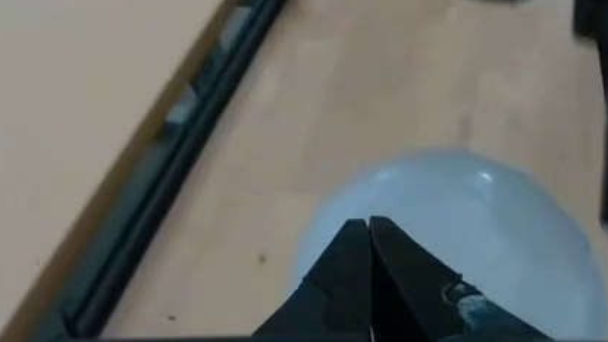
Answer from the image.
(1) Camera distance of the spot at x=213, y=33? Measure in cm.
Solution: 52.6 cm.
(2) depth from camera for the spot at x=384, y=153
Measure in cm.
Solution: 38.3 cm.
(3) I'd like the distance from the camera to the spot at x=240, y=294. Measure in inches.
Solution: 13.4 in.
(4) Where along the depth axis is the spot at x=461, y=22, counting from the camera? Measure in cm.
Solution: 44.8 cm.
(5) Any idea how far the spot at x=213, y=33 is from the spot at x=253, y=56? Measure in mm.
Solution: 80 mm.
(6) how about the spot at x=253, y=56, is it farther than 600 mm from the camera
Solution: No.
